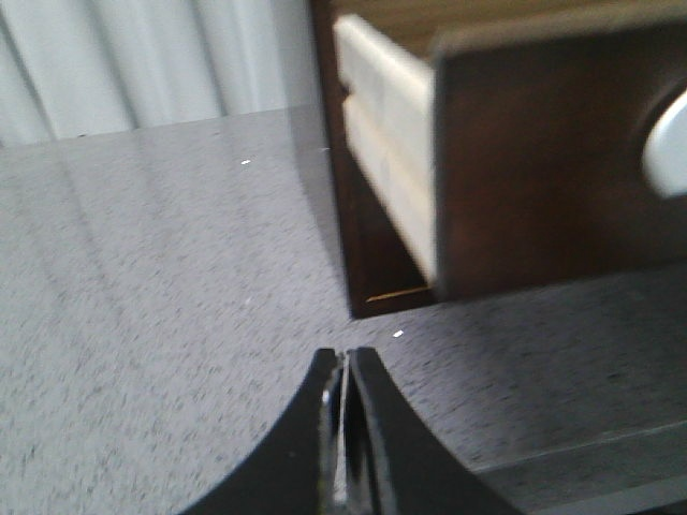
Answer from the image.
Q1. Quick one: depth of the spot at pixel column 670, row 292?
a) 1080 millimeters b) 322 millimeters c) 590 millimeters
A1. b) 322 millimeters

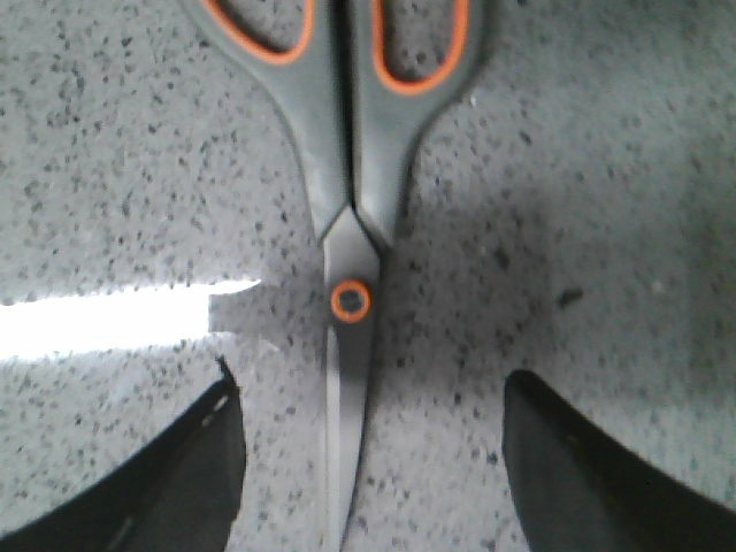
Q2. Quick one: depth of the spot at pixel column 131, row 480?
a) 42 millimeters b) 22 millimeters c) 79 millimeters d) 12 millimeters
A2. c) 79 millimeters

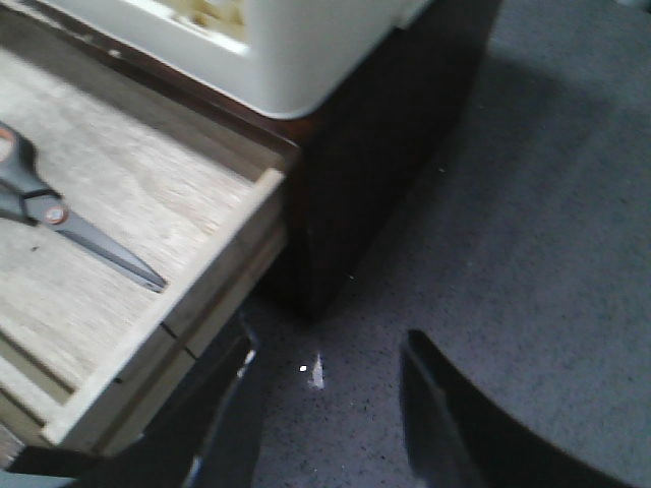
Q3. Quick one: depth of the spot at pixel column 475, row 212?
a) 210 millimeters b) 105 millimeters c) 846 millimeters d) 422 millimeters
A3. d) 422 millimeters

